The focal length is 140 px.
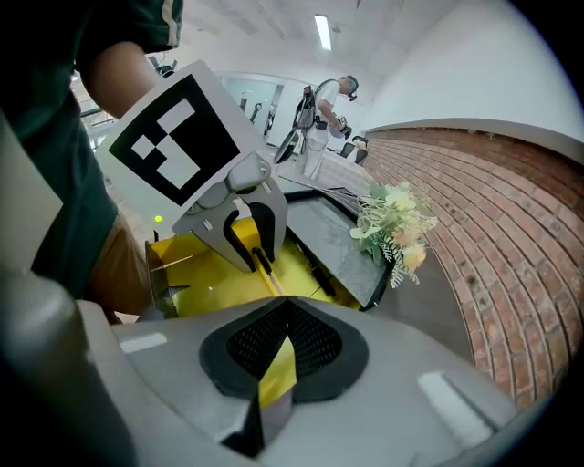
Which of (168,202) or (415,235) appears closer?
(168,202)

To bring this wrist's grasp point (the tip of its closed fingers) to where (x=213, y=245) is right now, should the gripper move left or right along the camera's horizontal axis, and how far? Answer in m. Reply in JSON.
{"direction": "left", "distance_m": 0.071}

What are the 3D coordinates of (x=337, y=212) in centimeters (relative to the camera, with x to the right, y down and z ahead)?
(9.6, -3.7, 27.7)

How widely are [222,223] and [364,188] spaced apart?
140.8 centimetres

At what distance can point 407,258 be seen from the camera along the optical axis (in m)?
0.161

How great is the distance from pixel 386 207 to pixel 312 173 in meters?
1.204

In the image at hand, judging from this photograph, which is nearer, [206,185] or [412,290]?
[206,185]

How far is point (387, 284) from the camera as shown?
0.491 feet

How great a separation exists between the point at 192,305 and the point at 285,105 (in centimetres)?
463.8

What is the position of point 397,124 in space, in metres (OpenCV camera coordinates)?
(1.224, -1.221, 1.111)

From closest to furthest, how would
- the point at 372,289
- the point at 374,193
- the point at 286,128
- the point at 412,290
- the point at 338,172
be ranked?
the point at 372,289
the point at 374,193
the point at 412,290
the point at 338,172
the point at 286,128

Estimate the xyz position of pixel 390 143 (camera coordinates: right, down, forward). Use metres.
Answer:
(1.325, -1.162, 1.427)

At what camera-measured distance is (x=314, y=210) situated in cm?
25.8

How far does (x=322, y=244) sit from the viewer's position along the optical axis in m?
0.195

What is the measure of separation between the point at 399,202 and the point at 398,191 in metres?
0.076

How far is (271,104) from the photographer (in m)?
3.140

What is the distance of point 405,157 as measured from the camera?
102.5cm

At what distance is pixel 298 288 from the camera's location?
0.632 feet

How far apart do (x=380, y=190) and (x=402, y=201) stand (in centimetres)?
5.4

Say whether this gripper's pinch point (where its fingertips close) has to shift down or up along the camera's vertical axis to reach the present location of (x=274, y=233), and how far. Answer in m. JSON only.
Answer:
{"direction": "up", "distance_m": 0.050}

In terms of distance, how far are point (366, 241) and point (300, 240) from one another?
0.111m

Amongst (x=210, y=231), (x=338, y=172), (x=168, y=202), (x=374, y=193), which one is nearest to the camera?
(x=168, y=202)

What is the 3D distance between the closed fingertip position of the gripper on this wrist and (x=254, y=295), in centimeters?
8.1

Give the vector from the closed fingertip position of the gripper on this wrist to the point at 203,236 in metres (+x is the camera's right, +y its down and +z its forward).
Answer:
(-0.076, -0.047, 0.011)

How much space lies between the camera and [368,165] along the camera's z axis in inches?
78.45

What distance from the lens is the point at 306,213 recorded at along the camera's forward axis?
24.1 cm

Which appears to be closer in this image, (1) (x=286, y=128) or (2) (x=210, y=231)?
(2) (x=210, y=231)
